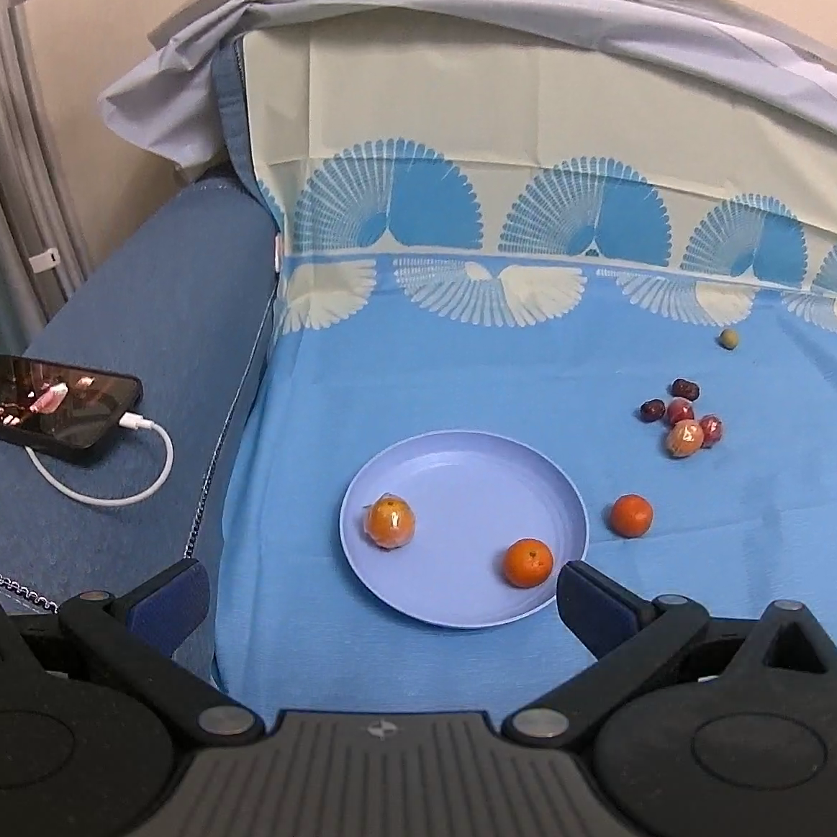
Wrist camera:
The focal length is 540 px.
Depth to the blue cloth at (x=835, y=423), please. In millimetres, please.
It's about 487 mm away.
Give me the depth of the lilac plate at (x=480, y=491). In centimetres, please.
The camera is 46.0 cm from the lilac plate at (x=480, y=491).
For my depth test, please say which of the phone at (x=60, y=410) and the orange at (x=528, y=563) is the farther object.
The orange sits farther back.
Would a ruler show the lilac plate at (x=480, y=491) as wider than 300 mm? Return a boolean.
false
